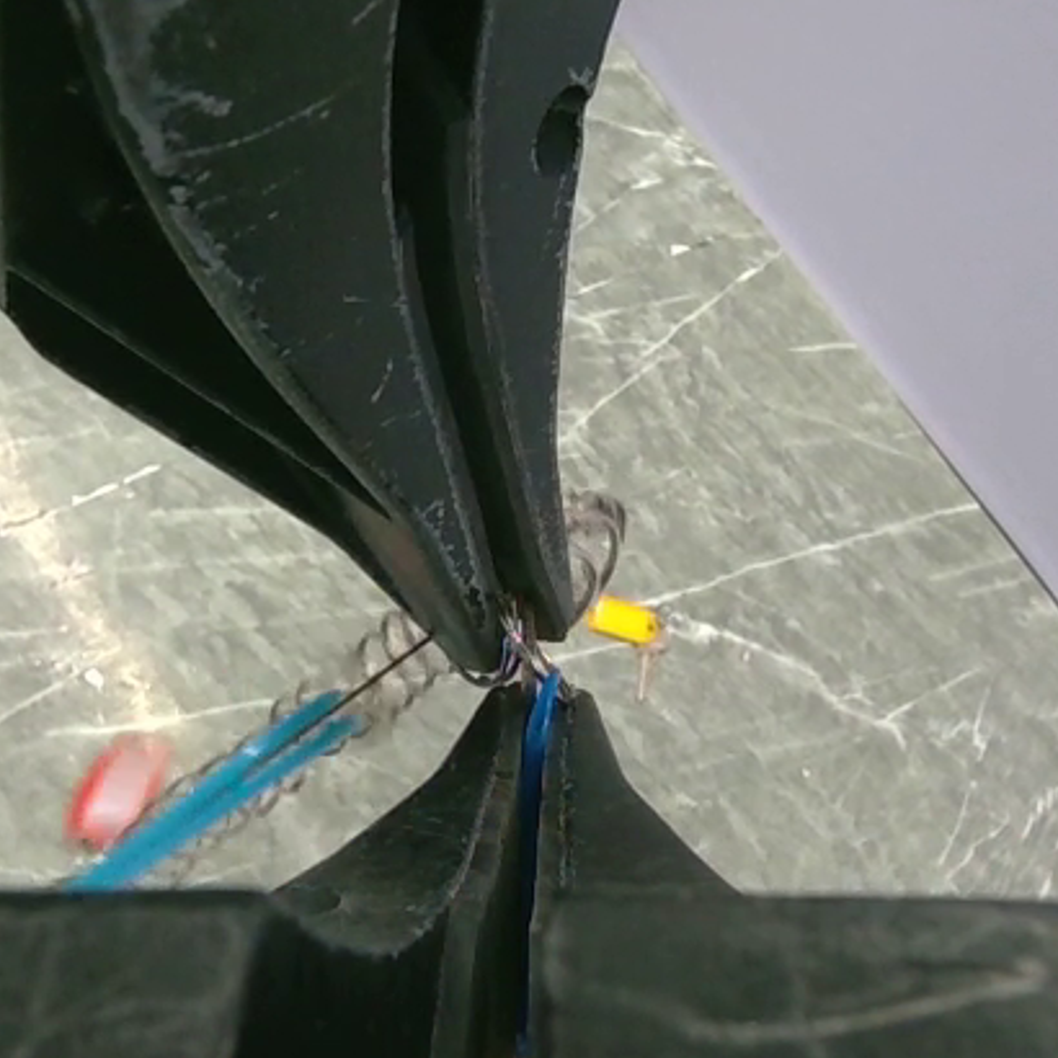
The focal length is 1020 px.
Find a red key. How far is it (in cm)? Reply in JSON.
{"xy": [125, 783], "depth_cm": 46.0}
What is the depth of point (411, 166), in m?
0.09
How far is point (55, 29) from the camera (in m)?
0.08
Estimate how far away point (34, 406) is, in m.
0.51
